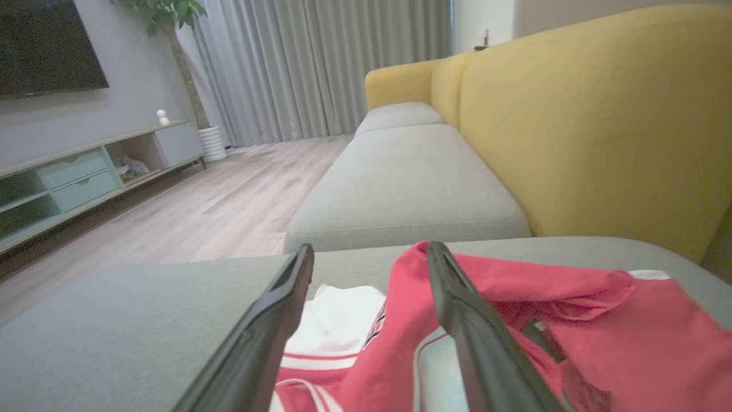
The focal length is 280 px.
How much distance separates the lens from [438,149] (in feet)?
3.356

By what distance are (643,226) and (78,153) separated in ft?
8.801

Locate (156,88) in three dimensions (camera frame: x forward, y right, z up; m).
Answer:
(2.709, -2.074, 1.394)

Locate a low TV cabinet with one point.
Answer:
(74,178)

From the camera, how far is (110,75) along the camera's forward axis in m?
2.245

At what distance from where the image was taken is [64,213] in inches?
63.85

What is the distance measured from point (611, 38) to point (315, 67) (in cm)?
344.4

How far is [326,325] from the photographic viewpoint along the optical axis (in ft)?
0.995

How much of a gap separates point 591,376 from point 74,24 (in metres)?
3.246

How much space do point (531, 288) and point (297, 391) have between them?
0.724 ft

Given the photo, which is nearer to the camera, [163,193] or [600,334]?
[600,334]

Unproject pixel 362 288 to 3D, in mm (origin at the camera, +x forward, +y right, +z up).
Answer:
(343, -6, -72)

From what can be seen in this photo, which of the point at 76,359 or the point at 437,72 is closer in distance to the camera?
the point at 76,359

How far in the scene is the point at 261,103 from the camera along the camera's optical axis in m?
3.549

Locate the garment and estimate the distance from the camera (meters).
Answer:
[572,297], 0.251 meters

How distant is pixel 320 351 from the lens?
277mm

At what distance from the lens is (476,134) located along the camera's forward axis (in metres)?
1.137

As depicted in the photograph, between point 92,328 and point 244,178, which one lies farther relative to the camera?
point 244,178

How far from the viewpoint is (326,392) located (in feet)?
0.727
